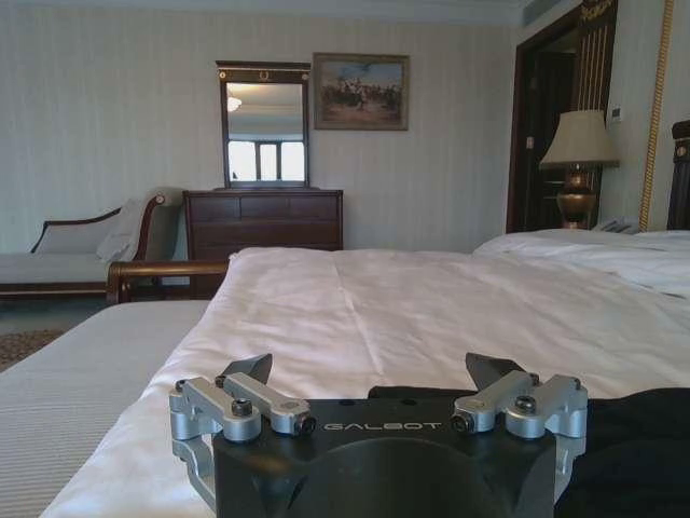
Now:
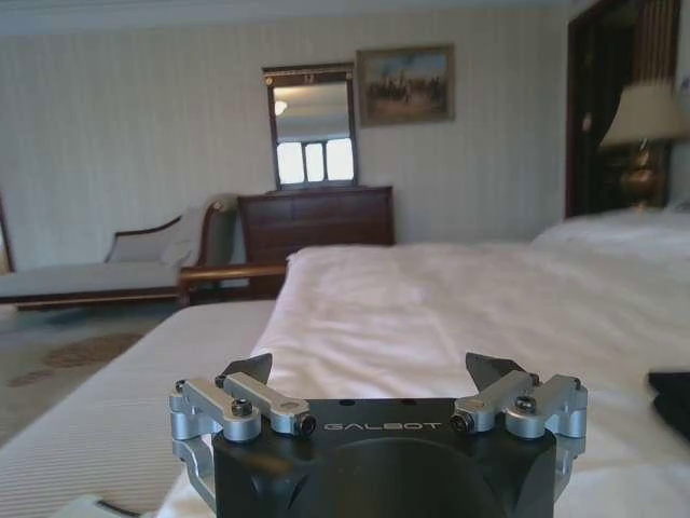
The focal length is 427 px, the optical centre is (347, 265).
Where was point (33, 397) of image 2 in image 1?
out of view
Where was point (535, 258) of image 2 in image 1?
[472, 268]
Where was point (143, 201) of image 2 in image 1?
[79, 190]
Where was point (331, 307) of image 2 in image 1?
[263, 309]
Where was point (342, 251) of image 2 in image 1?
[284, 253]
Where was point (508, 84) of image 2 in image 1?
[459, 100]
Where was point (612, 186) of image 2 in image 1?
[549, 204]
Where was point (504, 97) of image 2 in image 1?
[454, 112]
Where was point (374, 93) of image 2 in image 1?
[330, 96]
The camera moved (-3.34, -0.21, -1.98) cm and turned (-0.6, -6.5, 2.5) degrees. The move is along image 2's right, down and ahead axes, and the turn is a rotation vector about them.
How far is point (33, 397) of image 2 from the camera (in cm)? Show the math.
Same point in image 1: out of view, so can't triangulate
Estimated depth ≈ 195.5 cm
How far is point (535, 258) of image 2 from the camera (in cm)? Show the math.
Same point in image 1: (472, 268)
Lens distortion: small
Without the rotation = (472, 268) rotated by (0.6, 6.5, -2.5) degrees = (527, 257)
Parallax in x = 527 − 535 = -8 px, too small to triangulate
Estimated depth ≈ 121.6 cm
